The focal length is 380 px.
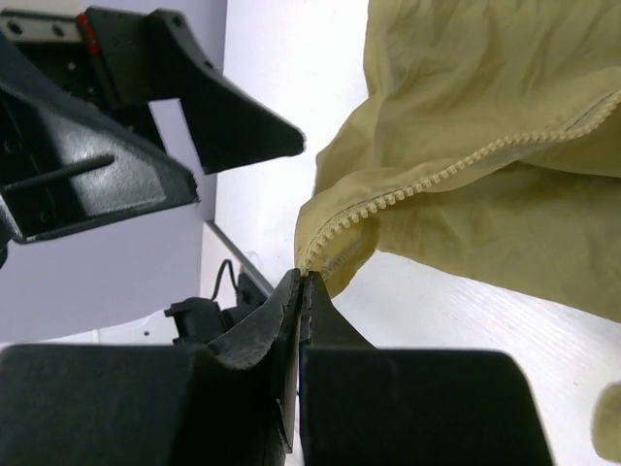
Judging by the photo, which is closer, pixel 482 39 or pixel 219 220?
pixel 482 39

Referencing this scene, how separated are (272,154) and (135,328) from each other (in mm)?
380

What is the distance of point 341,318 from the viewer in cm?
9.4

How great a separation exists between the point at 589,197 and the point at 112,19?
0.900ft

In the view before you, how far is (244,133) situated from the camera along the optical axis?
0.718ft

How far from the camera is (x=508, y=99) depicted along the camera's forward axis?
239 millimetres

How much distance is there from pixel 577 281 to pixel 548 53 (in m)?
0.14

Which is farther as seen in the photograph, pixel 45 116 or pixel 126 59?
pixel 126 59

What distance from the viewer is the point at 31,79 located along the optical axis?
0.448 feet

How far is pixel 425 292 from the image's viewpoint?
0.34 metres

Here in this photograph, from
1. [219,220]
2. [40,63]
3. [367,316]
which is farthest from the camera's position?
[219,220]

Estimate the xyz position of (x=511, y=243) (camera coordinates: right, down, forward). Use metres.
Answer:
(0.126, 0.008, 0.248)

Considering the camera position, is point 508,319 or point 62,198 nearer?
point 62,198

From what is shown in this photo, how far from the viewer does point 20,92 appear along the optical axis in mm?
131

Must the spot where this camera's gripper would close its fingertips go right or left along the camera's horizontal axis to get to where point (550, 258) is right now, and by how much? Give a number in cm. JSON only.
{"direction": "right", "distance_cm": 14.8}

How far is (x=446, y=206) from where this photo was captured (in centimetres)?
28.1

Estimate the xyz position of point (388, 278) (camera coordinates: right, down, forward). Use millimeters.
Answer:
(69, 46, 375)

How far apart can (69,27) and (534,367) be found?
1.133 ft

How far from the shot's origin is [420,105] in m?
0.27

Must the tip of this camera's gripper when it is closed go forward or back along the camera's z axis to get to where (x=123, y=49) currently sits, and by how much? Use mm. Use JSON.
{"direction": "forward", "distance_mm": 52}

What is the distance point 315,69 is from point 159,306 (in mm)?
640

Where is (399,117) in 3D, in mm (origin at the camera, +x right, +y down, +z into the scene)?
(59, -83, 278)

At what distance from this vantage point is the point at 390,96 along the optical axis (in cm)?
27.9

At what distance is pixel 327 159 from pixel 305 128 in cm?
13.2

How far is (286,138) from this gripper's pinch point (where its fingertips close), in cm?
9.3

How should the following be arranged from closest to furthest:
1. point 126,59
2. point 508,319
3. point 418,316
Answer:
1. point 126,59
2. point 508,319
3. point 418,316

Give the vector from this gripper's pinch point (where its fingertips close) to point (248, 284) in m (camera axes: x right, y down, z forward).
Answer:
(-0.108, 0.069, 0.475)
